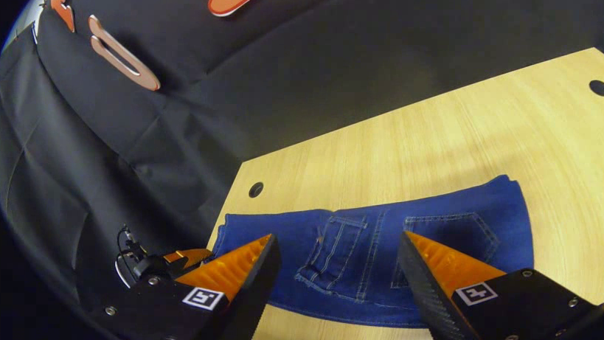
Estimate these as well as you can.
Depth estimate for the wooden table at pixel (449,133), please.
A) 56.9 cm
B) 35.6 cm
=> B
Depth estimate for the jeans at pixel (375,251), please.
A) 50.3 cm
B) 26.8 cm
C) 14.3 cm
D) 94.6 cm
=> B
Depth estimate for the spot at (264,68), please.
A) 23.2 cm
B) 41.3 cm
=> B
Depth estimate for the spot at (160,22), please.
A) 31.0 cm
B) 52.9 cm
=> A
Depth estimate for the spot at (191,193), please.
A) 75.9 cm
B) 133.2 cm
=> A
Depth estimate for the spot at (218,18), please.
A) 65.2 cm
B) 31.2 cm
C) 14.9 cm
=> B
